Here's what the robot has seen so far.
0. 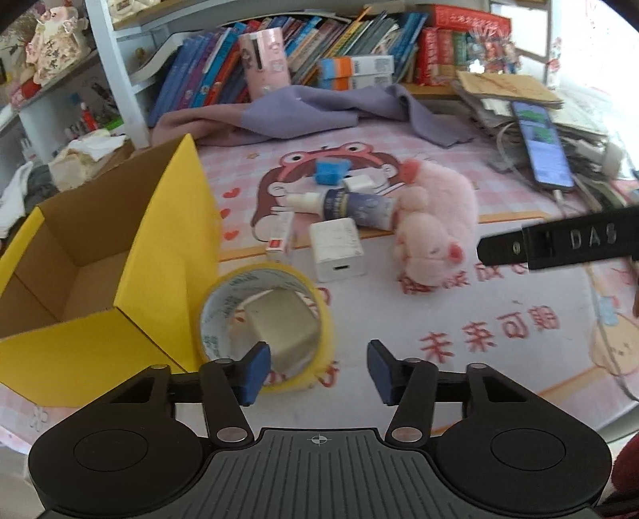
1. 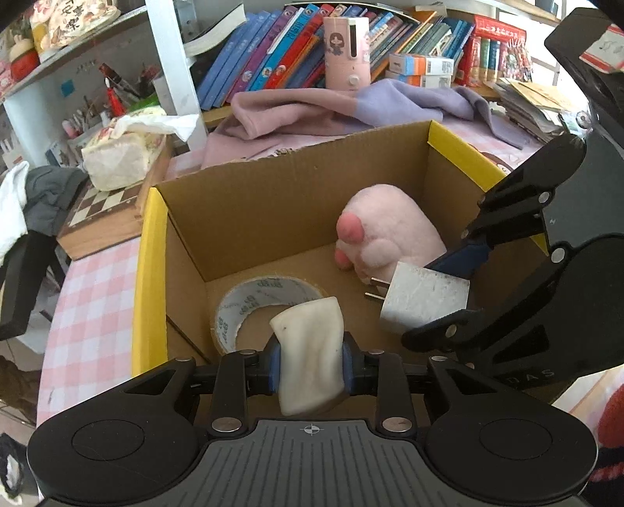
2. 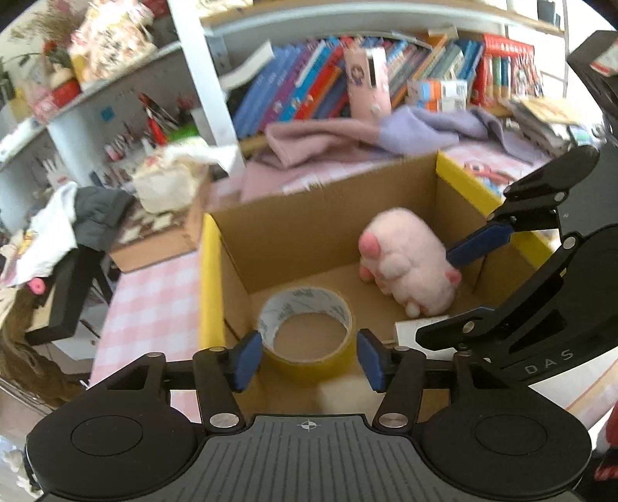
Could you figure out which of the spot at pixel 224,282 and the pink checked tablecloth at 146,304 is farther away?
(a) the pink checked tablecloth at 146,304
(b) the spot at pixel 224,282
a
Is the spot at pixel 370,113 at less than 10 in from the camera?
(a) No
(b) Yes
a
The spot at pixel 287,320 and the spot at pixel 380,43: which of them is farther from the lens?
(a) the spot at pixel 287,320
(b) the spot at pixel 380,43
b
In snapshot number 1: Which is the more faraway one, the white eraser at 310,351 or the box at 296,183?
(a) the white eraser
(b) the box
b
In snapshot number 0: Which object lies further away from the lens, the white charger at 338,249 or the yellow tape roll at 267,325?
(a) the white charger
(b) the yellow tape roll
a
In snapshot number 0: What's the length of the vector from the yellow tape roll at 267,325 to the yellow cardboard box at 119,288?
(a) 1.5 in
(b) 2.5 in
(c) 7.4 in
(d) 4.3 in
d
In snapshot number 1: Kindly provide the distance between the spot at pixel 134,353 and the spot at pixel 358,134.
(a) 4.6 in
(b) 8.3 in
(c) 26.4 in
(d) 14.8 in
b
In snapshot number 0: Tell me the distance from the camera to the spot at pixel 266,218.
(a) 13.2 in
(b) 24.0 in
a
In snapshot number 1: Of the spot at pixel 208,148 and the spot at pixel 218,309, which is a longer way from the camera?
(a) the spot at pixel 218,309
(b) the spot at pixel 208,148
b
